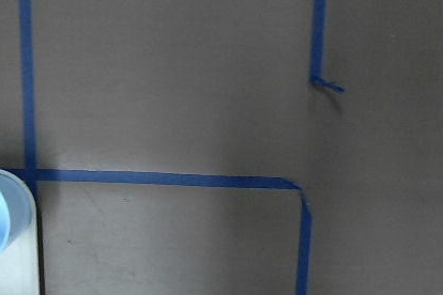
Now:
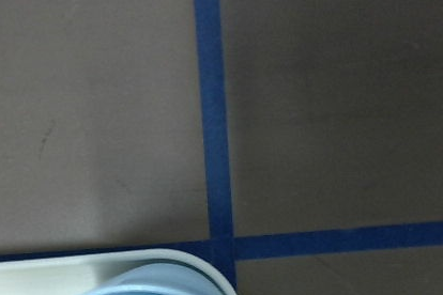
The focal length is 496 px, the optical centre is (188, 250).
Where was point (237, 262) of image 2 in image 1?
[37, 181]
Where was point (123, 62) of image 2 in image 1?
out of view
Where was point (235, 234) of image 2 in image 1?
[37, 167]
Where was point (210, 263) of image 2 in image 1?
[24, 180]
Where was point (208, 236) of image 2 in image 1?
[23, 166]
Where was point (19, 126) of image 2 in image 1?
out of view
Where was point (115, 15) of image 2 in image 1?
out of view
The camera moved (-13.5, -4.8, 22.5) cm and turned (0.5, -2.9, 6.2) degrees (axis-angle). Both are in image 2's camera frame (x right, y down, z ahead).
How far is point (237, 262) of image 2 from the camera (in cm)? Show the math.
Same point in image 1: (37, 181)
Lens distortion: small
With the camera's turn undone = (37, 181) rotated by (-0.5, 2.9, -6.2) degrees = (58, 201)
Disparity in x = 58 - 237 = -179 px
Pixels from centre = 58 - 188 = -130 px
Depth = (focal length × move right - pixels from centre × move ahead) / disparity = (496 × (-13.5) - (-130) × 22.5) / (-179) = (-6696 - (-2925)) / (-179) = -3771 / (-179) = 21.1 cm
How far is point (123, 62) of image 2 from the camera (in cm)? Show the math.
Same point in image 1: out of view, so can't triangulate
Estimated depth ≈ 19.7 cm
